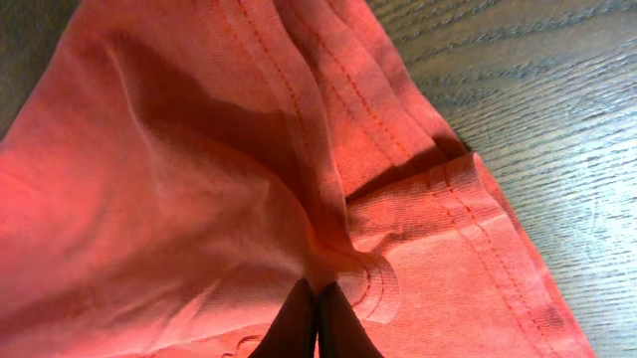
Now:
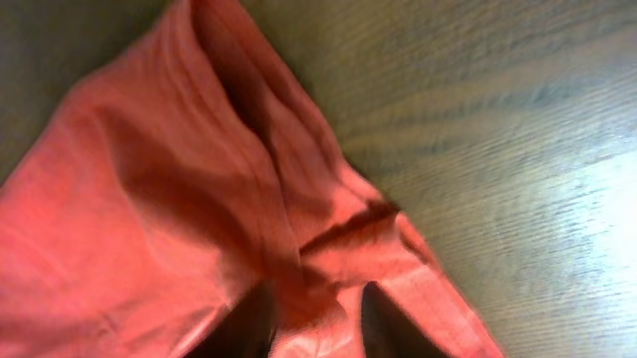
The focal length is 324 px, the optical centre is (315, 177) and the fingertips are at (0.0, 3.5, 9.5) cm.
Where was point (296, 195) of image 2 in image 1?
[346, 131]
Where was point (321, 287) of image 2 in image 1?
[372, 240]
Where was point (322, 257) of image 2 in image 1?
[375, 205]
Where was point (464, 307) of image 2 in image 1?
[538, 262]
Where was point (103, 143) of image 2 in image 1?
[116, 73]
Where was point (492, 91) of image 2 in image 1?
out of view
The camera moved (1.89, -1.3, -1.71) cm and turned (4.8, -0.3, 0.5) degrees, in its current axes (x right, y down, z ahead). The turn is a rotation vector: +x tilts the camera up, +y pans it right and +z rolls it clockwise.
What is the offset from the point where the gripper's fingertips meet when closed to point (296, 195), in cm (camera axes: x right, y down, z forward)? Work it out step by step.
Same point in image 1: (346, 131)
Lens distortion: small
With the camera's turn undone = (346, 131) rotated by (-4.8, 0.3, -0.5) degrees = (347, 158)
Shift in x = 347 - 296 = 51 px
Pixels from centre = 347 - 315 = 32 px
Depth = (focal length * move right - pixels from centre * move ahead) / shift = (324 * 1.89 - 32 * (-1.71)) / 51 = (612.36 - (-54.72)) / 51 = 667.08 / 51 = 13.1 cm
Right of the camera = (x - centre x) * depth / focal length = (296 - 315) * 13.1 / 324 = -0.8 cm
Down from the camera = (y - centre y) * depth / focal length = (195 - 177) * 13.1 / 324 = 0.7 cm
Offset = (right, down, depth) - fingertips = (-0.8, 0.7, 13.1) - (0.0, 3.5, 9.5) = (-0.8, -2.8, 3.6) cm
Between the fingers? no
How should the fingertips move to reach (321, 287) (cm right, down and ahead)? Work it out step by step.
Same point in image 1: (372, 240)
Lens distortion: small
With the camera's turn undone = (372, 240) rotated by (-4.8, 0.3, -0.5) degrees = (376, 268)
Shift in x = 376 - 321 = 55 px
Pixels from centre = 376 - 315 = 61 px
Depth = (focal length * move right - pixels from centre * move ahead) / shift = (324 * 1.89 - 61 * (-1.71)) / 55 = (612.36 - (-104.31)) / 55 = 716.67 / 55 = 13.0 cm
Right of the camera = (x - centre x) * depth / focal length = (321 - 315) * 13.0 / 324 = 0.2 cm
Down from the camera = (y - centre y) * depth / focal length = (287 - 177) * 13.0 / 324 = 4.4 cm
Offset = (right, down, depth) - fingertips = (0.2, 4.4, 13.0) - (0.0, 3.5, 9.5) = (0.2, 0.9, 3.5) cm
Between the fingers? no
